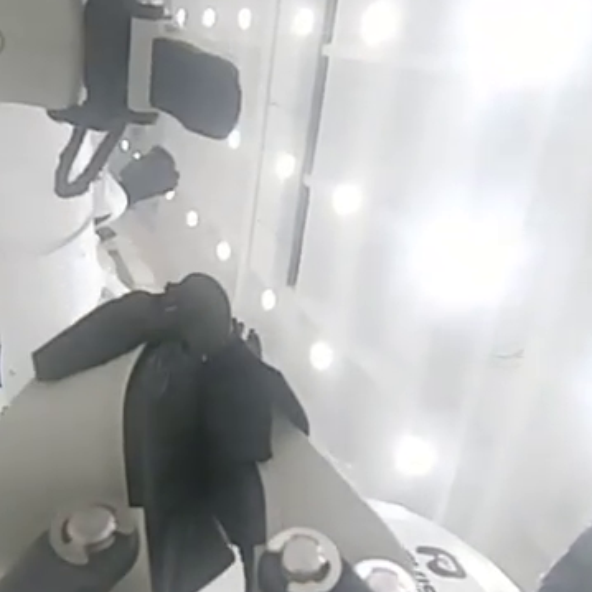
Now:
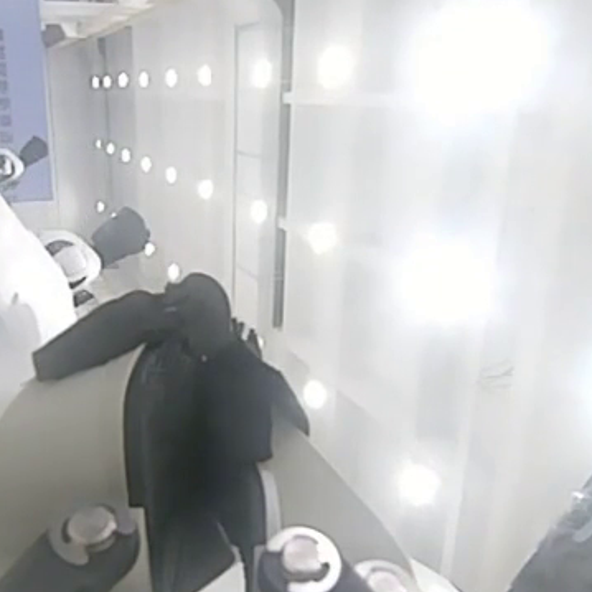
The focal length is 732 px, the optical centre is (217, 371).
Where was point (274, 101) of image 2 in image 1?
[312, 52]
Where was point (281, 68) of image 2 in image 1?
[323, 18]
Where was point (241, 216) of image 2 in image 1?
[266, 170]
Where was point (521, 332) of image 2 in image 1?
[540, 315]
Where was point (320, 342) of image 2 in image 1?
[333, 305]
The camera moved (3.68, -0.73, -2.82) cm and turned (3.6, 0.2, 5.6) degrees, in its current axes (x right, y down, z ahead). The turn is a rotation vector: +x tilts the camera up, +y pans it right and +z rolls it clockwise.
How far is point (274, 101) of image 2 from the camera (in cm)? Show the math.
In image 1: (312, 52)
Lens distortion: small
With the camera's turn undone = (312, 52) rotated by (-3.6, -0.2, -5.6) degrees = (278, 98)
Parallax in x = 278 - 274 = 4 px, too small to triangulate
Estimated depth ≈ 602.2 cm
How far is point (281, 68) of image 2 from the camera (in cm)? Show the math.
In image 1: (323, 18)
Lens distortion: small
With the camera's turn undone = (323, 18) rotated by (-3.6, -0.2, -5.6) degrees = (286, 65)
Parallax in x = 286 - 281 = 5 px, too small to triangulate
Estimated depth ≈ 589.9 cm
